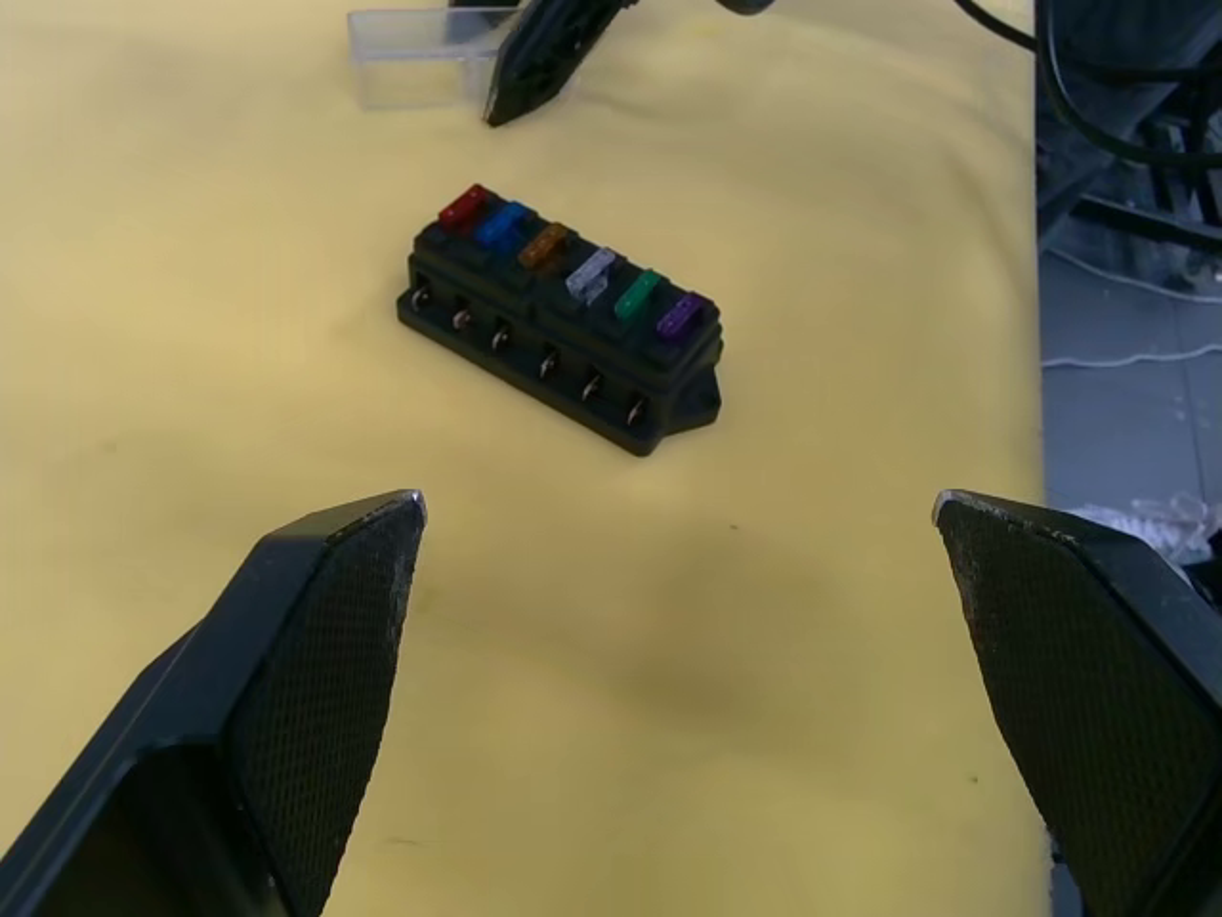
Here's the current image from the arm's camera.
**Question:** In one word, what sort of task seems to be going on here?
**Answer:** Assembly

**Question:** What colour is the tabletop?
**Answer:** Pale yellow

**Question:** length the black fuse box at (562, 316) please
**Answer:** 102mm or so.

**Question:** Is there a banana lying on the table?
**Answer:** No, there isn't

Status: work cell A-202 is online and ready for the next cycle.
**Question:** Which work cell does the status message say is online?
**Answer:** A-202

**Question:** Find the true width of the black fuse box at (562, 316).
**Answer:** Looks like 47mm.

